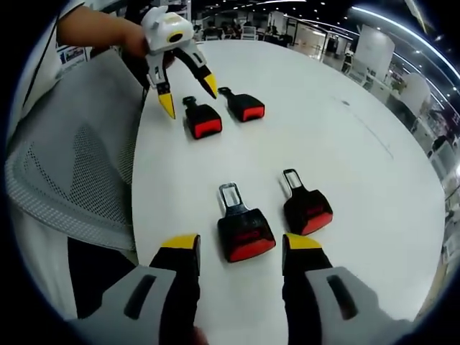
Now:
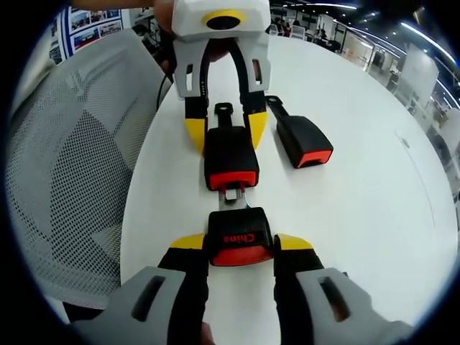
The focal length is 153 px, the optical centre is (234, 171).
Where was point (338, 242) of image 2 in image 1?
[282, 157]
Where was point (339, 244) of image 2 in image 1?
[283, 159]
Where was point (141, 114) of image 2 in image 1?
[131, 111]
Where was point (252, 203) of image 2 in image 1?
[217, 142]
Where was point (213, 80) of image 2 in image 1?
[180, 82]
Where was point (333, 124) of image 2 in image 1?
[272, 97]
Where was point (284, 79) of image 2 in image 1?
[233, 74]
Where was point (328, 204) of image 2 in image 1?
[268, 138]
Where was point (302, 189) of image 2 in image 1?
[249, 132]
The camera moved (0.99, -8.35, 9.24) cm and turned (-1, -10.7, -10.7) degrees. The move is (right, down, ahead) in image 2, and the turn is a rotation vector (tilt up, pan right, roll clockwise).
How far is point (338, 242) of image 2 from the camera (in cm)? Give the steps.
Match in image 1: (282, 157)
Lens distortion: too large to triangulate
Estimated depth ≈ 12.2 cm
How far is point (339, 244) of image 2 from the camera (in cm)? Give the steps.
Match in image 1: (283, 159)
Lens distortion: too large to triangulate
Estimated depth ≈ 12.1 cm
